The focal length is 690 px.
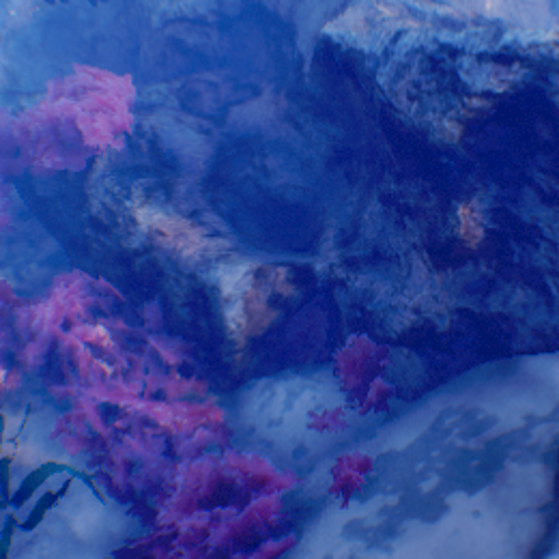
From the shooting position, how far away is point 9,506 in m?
6.18

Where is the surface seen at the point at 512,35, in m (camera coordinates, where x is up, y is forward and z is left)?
(2.01, 5.26, -1.91)

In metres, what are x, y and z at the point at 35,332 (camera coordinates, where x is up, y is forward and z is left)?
(-0.45, 7.01, 2.24)

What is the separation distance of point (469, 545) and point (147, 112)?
563cm

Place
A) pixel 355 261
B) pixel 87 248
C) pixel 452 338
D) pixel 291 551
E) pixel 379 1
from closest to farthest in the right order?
pixel 291 551, pixel 452 338, pixel 355 261, pixel 379 1, pixel 87 248

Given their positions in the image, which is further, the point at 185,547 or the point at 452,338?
the point at 452,338

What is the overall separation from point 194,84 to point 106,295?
3005 mm

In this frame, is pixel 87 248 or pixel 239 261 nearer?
pixel 239 261

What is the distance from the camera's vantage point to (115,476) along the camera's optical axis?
6.30 meters

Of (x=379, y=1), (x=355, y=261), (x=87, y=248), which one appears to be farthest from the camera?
(x=87, y=248)

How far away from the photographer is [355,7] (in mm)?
6850

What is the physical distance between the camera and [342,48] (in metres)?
6.32

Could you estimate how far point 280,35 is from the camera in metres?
8.28

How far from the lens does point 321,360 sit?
7236mm

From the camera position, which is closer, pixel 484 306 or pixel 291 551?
pixel 291 551

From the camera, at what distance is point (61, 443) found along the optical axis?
6592 millimetres

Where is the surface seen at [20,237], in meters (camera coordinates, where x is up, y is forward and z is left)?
(0.52, 8.12, 2.80)

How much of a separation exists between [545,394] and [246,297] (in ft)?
9.23

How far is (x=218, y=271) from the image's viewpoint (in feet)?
21.4

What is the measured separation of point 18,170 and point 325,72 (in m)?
3.86

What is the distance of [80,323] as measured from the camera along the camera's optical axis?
6.82 meters

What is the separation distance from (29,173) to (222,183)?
7.31ft

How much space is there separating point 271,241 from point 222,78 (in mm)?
2529
